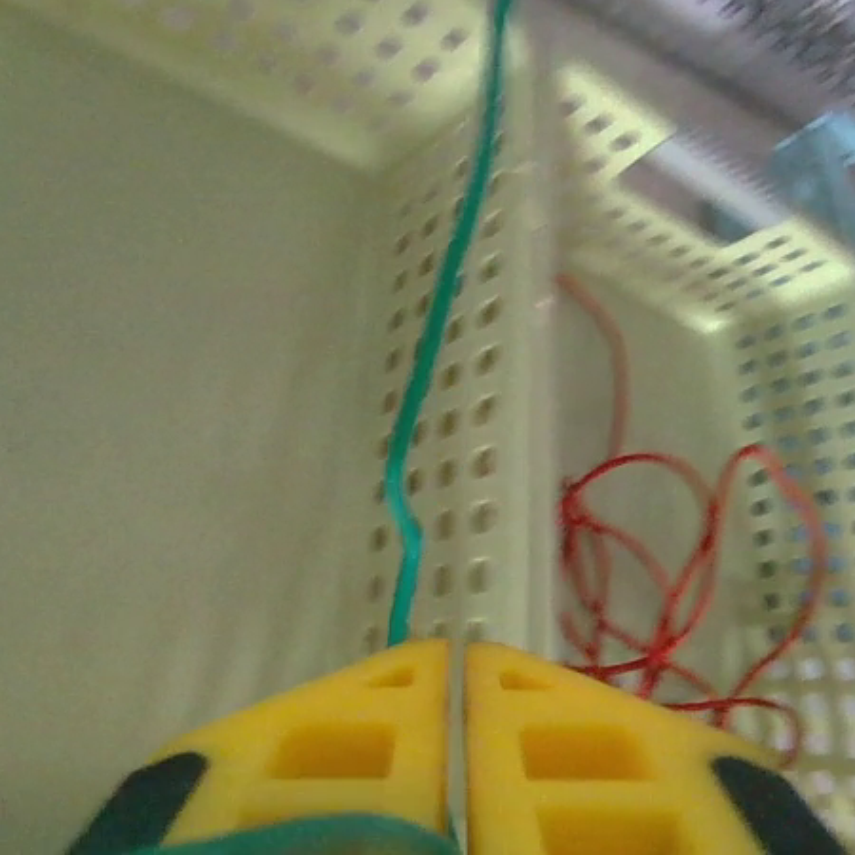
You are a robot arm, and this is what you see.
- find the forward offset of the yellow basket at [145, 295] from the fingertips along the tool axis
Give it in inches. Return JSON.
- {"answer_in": 5.7}
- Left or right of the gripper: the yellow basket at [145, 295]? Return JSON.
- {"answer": "left"}
